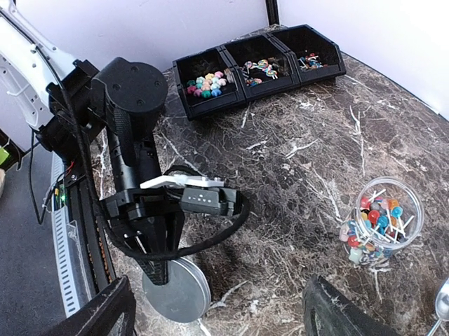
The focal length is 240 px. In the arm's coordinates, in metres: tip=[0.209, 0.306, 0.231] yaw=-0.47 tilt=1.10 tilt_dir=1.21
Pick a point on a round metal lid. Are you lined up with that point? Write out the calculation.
Round metal lid: pixel (181, 300)
Spot straight below the gripper: (254, 311)
Error right in the picture ≈ -0.073 m
Error up in the picture ≈ 0.010 m
Picture right, in the arm's axes = (cos(yaw), sin(yaw)) = (cos(-0.47), sin(-0.47)) = (0.892, -0.453)
Picture up, in the arm's axes = (-sin(yaw), cos(yaw)) = (0.453, 0.892)
Move = error right × picture right + error up × picture up = -0.073 × (0.892, -0.453) + 0.010 × (0.453, 0.892) = (-0.061, 0.042) m
Target = tip + move = (0.209, 0.306) + (-0.061, 0.042) = (0.148, 0.348) m
Distance to move = √((-0.061)² + 0.042²) = 0.074 m
Lined up (within 0.02 m)? 0.074 ≥ 0.02, so no
